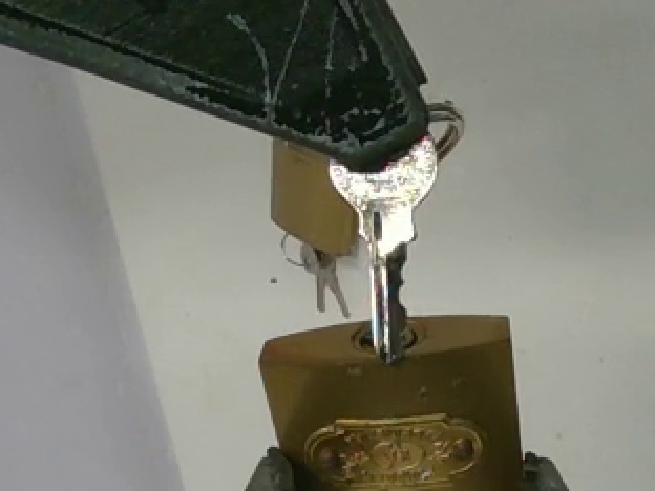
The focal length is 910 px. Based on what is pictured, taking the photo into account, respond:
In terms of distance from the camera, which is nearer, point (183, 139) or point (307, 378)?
point (307, 378)

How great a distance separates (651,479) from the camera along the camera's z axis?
1.227 ft

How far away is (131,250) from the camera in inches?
29.33

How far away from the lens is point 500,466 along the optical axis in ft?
0.416

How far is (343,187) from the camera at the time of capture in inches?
5.08

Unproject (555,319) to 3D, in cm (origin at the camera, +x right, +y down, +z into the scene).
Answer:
(10.3, 3.4, 40.3)

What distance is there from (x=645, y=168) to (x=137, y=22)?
0.910 feet

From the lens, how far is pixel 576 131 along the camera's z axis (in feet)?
1.232

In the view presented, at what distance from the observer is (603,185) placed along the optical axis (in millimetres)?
369

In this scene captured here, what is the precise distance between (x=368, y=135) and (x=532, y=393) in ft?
1.071

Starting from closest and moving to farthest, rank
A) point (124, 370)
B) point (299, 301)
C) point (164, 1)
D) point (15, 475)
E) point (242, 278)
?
point (164, 1)
point (299, 301)
point (242, 278)
point (15, 475)
point (124, 370)

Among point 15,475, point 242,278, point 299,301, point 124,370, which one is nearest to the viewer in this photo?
point 299,301

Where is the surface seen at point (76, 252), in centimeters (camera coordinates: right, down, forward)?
(-20.3, 0.8, 77.3)

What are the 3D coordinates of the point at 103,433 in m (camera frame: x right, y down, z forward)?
(-0.184, 0.157, 0.766)

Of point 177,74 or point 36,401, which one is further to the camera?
point 36,401

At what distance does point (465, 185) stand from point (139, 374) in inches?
17.01

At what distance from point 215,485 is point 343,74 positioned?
2.126ft

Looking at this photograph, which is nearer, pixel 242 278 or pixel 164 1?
pixel 164 1

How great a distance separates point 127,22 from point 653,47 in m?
0.272

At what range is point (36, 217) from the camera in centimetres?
75.9

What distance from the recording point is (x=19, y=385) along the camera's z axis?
0.736m

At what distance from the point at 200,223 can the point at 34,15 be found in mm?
533

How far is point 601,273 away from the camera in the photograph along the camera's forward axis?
0.378 m
